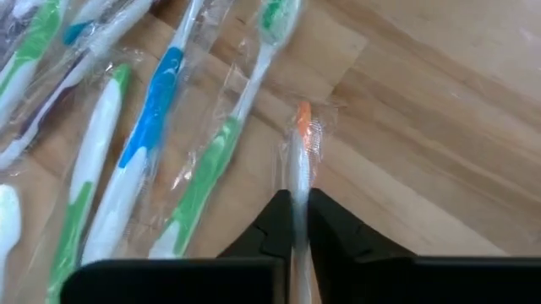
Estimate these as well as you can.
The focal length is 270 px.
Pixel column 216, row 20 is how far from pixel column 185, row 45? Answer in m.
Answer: 0.019 meters
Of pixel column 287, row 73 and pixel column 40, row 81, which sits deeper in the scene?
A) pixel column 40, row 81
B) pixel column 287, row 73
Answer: A
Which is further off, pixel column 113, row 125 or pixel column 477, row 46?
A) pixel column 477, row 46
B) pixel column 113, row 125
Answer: B
